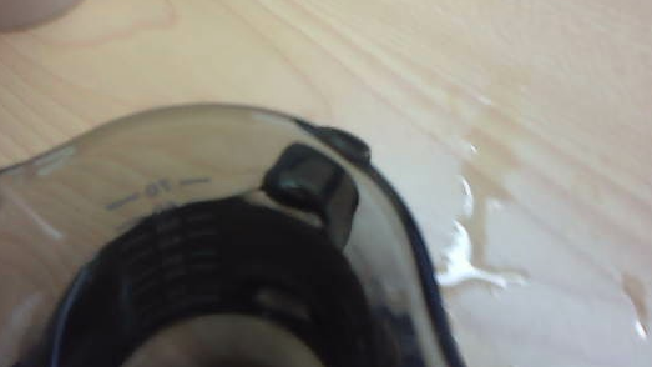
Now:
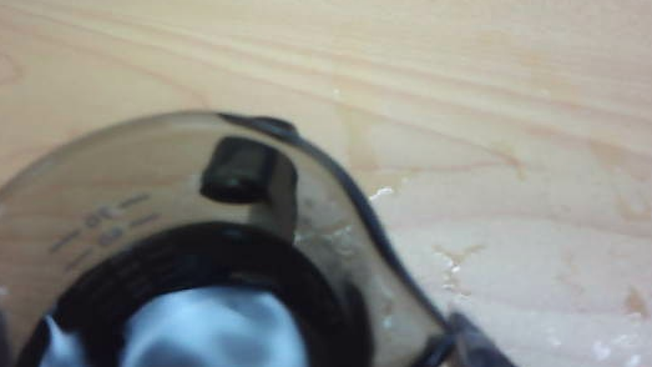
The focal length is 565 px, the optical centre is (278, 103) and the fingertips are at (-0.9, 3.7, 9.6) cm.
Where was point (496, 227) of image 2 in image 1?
out of view
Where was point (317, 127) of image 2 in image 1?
[433, 182]
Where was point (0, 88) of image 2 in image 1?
[152, 30]
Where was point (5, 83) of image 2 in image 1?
[158, 26]
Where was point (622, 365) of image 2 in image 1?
out of view
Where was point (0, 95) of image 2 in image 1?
[150, 38]
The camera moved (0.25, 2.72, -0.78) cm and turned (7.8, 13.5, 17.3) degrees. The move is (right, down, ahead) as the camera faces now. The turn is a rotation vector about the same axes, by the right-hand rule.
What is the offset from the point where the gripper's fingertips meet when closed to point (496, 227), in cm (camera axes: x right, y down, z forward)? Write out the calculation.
In image 1: out of view, so can't triangulate
Depth by eye ≈ 13.4 cm
Right of the camera = (x - centre x) * depth / focal length = (496 - 278) * 13.4 / 565 = 5.2 cm
Down from the camera = (y - centre y) * depth / focal length = (227 - 103) * 13.4 / 565 = 2.9 cm
Offset = (right, down, depth) - fingertips = (5.2, 2.9, 13.4) - (-0.9, 3.7, 9.6) = (6.1, -0.8, 3.8) cm
Would closing now pinch that exact spot? no
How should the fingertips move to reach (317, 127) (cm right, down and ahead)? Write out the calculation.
In image 1: (433, 182)
Lens distortion: small
With the camera's turn undone = (433, 182) rotated by (-7.8, -13.5, -17.3) degrees = (327, 227)
Shift in y = 227 - 127 = 100 px
Pixels from centre = 227 - 103 = 124 px
Depth = (focal length * move down - pixels from centre * move ahead) / shift = (565 * 2.72 - 124 * (-0.78)) / 100 = (1536.8 - (-96.72)) / 100 = 1633.52 / 100 = 16.3 cm
Right of the camera = (x - centre x) * depth / focal length = (317 - 278) * 16.3 / 565 = 1.1 cm
Down from the camera = (y - centre y) * depth / focal length = (127 - 103) * 16.3 / 565 = 0.7 cm
Offset = (right, down, depth) - fingertips = (1.1, 0.7, 16.3) - (-0.9, 3.7, 9.6) = (2.0, -3.0, 6.7) cm
Would closing now pinch that exact spot? no
